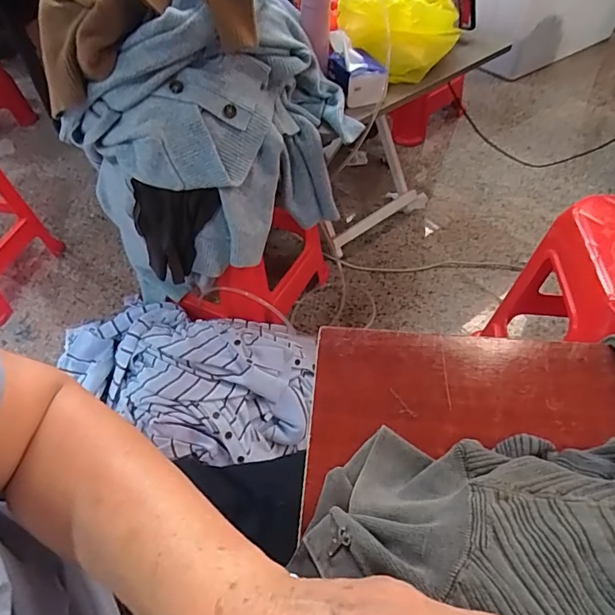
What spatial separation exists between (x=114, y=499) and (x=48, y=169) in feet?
5.537

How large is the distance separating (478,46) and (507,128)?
781 millimetres

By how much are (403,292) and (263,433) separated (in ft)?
1.888

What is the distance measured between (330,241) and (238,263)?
0.461 m

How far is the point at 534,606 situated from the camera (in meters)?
0.223

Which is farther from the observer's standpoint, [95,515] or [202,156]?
[202,156]

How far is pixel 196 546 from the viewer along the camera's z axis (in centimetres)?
23.5

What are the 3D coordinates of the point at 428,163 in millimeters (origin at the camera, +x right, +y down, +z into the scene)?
(427, -508, 1658)

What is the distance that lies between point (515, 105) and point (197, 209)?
1483mm

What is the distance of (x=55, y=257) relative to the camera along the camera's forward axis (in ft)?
4.608

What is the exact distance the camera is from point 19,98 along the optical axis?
183.4cm

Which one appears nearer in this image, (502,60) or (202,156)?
(202,156)

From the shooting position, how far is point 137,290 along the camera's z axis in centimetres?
130.6

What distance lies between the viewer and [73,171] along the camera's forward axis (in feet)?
5.316

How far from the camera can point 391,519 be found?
0.286 m

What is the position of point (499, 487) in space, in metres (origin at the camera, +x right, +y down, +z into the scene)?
(0.113, 0.105, 0.281)

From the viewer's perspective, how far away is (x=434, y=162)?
5.472ft

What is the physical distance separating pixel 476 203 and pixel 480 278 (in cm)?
35.1

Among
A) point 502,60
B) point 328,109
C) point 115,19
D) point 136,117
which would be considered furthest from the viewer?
point 502,60

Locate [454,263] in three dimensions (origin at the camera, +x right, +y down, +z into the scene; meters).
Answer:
(0.421, -0.127, 1.363)

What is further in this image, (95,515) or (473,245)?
(473,245)

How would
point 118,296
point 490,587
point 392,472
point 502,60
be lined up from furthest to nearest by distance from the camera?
point 502,60 > point 118,296 > point 392,472 > point 490,587

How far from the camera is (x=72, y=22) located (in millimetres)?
689
